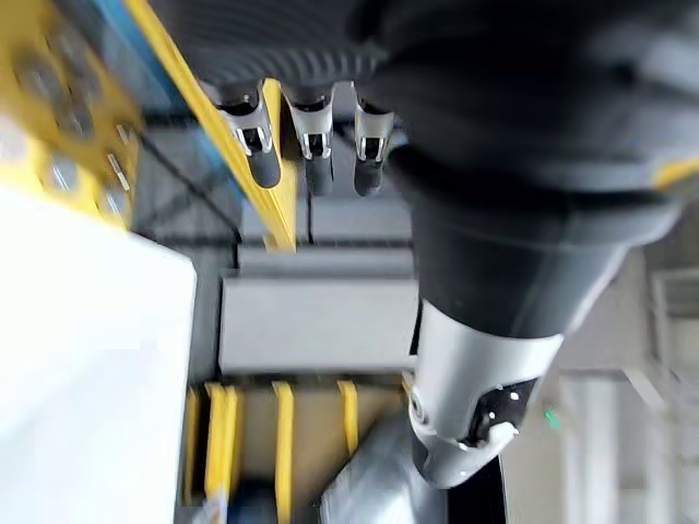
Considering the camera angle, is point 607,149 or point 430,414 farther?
point 430,414

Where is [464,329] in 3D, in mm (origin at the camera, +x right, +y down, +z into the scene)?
(23, 13, 72)

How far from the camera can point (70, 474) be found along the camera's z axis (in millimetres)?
147

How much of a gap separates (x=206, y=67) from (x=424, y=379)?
0.090m

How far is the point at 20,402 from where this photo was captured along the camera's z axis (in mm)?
128

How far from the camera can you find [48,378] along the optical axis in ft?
0.463

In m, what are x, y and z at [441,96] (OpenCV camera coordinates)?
(0.013, -0.026, 0.050)

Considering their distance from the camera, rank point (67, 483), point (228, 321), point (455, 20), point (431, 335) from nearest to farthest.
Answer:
1. point (455, 20)
2. point (431, 335)
3. point (67, 483)
4. point (228, 321)

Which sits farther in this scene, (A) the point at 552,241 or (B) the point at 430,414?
(B) the point at 430,414

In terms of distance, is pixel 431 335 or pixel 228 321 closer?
pixel 431 335

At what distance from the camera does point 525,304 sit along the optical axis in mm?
63

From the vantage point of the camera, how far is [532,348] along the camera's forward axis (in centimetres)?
7.1

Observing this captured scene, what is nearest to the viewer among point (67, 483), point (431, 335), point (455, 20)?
point (455, 20)

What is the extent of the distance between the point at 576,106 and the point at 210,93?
9.1 centimetres

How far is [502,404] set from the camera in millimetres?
85

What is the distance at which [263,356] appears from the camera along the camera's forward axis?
5.067ft

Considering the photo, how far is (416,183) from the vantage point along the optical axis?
0.061 metres

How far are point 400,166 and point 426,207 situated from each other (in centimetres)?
1.1

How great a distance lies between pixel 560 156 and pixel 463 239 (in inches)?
0.76

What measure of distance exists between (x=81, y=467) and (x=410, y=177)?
0.200 metres

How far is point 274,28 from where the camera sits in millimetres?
55

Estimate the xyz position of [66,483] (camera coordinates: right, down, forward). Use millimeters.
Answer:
(-129, 94, 145)
